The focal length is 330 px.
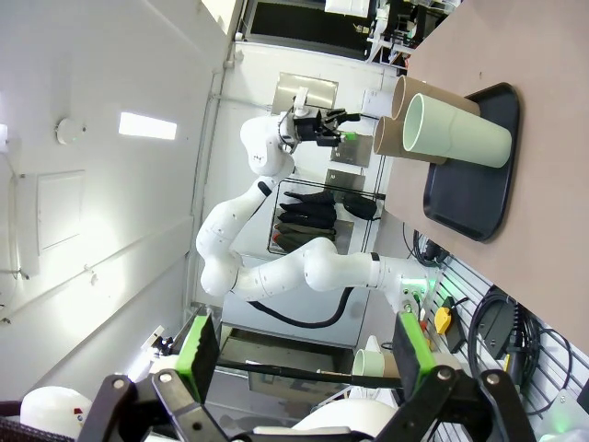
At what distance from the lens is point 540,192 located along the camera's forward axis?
0.348m

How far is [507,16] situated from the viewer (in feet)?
1.359

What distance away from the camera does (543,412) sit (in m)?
0.375

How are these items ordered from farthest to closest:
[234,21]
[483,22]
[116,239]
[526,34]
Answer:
1. [234,21]
2. [116,239]
3. [483,22]
4. [526,34]

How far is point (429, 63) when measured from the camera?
2.747 ft

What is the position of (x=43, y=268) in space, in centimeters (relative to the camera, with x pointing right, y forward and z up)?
(-150.8, 157.6, -21.8)

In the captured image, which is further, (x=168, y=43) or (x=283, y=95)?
(x=283, y=95)

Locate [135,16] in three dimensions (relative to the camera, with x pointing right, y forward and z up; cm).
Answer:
(-121.9, 193.9, 163.0)

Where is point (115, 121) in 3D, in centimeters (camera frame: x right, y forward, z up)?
(-134.8, 213.0, 82.2)

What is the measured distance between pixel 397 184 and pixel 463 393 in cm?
101.3

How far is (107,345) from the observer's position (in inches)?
97.81

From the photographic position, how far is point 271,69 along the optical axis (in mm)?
4289

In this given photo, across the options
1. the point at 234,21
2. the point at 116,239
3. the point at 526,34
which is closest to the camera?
the point at 526,34

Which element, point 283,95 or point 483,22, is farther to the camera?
point 283,95

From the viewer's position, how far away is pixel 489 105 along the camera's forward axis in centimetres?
49.1

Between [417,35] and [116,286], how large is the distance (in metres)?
3.421

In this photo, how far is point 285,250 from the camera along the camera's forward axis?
434.0 cm

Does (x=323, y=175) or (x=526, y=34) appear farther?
(x=323, y=175)

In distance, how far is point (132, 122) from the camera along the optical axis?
7.815 feet

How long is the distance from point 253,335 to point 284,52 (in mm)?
4400

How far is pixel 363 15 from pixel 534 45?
300.4 centimetres

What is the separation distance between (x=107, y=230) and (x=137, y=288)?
0.820m

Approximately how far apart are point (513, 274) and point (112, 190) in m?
2.595
